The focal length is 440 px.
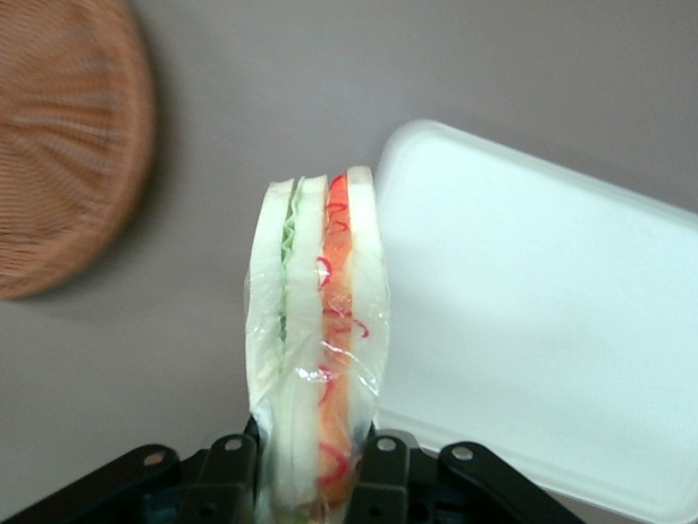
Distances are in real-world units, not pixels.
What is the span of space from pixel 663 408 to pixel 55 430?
552 millimetres

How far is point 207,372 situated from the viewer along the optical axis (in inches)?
15.54

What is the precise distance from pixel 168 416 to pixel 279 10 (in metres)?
0.364

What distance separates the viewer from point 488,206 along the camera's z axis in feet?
1.193

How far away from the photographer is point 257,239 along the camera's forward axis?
0.160 m

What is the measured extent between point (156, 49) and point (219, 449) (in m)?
0.349

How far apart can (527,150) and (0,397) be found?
0.517 metres

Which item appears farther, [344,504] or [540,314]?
[540,314]

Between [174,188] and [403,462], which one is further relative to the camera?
[174,188]

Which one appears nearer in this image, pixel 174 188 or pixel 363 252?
pixel 363 252

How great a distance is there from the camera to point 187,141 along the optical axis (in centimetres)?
36.5

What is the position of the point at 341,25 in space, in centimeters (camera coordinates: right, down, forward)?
(-0.6, -18.8, 35.0)

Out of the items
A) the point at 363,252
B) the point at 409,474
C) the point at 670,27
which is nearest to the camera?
the point at 409,474

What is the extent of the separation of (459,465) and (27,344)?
1.416 ft

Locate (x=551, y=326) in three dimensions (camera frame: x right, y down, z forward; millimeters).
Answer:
(173, 55, 375)

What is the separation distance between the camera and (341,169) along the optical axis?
366 millimetres

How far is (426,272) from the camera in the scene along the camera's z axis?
373 mm

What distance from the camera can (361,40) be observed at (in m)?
0.351

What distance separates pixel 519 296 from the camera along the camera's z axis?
373 millimetres

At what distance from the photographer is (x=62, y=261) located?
325 mm

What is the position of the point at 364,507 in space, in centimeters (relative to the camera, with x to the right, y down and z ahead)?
(0.3, 4.8, 8.5)

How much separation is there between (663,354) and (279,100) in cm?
39.0

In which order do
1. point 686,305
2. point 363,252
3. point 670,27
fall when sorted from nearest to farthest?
1. point 363,252
2. point 670,27
3. point 686,305
